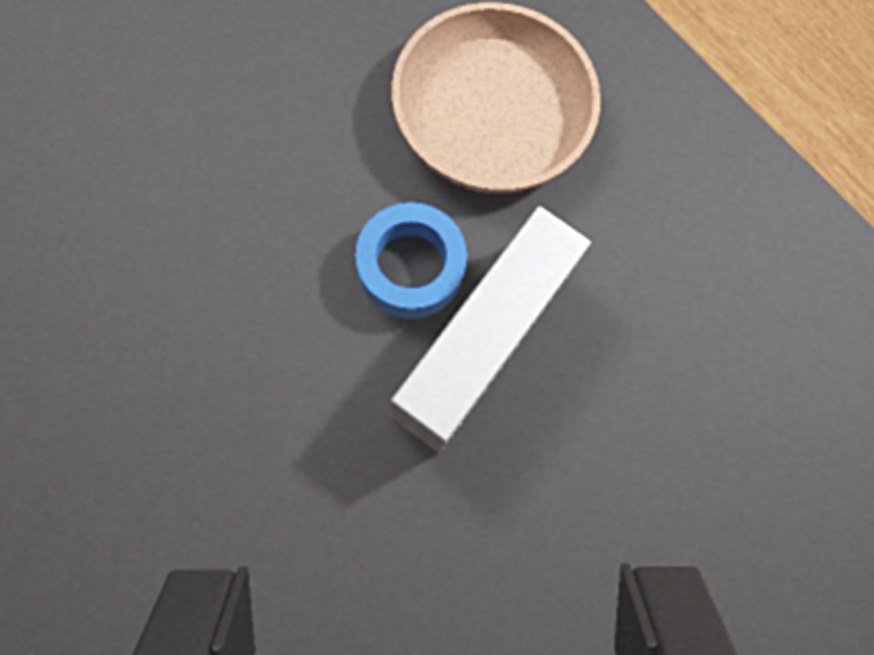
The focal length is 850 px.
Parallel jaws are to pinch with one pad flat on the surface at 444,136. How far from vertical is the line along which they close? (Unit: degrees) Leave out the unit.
0
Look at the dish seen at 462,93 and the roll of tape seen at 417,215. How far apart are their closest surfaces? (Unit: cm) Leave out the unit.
1.7
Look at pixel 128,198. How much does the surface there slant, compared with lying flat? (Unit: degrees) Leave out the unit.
0
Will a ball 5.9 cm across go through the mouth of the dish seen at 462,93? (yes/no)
Yes.
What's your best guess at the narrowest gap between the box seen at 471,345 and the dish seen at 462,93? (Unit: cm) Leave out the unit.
1.9
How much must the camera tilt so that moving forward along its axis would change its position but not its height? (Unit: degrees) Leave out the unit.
76
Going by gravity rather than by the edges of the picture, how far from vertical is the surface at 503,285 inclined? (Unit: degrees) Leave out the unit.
90
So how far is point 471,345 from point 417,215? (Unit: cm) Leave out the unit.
7.4
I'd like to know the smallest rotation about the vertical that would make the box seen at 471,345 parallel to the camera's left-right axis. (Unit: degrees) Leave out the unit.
54
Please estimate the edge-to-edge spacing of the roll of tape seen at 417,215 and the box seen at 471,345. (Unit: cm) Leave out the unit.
1.0
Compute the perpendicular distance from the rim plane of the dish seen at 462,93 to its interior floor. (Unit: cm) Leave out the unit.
1.6
